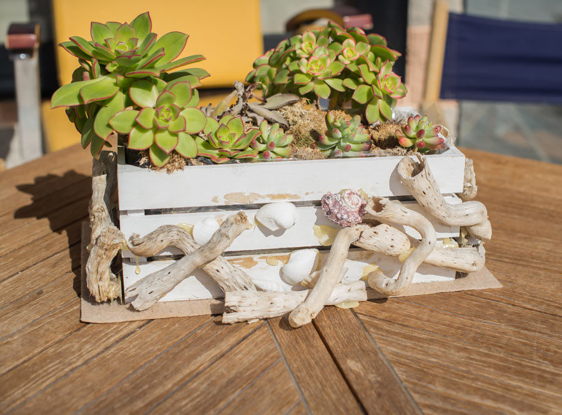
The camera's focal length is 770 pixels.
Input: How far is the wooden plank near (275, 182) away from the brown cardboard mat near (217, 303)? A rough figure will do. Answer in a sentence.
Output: I'd say 119 mm.
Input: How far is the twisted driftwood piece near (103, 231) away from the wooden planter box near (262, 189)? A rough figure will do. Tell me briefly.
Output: Just about 138 mm.
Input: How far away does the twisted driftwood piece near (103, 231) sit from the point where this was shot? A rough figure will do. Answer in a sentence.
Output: The camera is 644 mm from the twisted driftwood piece near (103, 231).
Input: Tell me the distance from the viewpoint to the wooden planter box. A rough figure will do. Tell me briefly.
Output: About 658 mm from the camera.
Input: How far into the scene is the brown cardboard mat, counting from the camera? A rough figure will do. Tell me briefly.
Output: Roughly 678 mm.
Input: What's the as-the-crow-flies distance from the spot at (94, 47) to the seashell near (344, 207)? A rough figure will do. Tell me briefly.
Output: 247 mm
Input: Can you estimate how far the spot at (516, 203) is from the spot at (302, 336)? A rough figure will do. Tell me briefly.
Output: Close to 366 mm.
